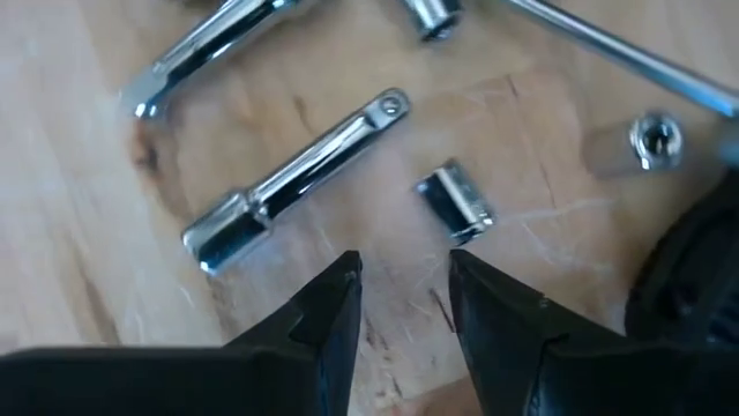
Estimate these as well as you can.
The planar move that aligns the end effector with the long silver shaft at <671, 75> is 8 centimetres right and 5 centimetres up.
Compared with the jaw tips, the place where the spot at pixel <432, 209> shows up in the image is higher.
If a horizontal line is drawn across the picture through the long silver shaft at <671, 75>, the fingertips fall below it.
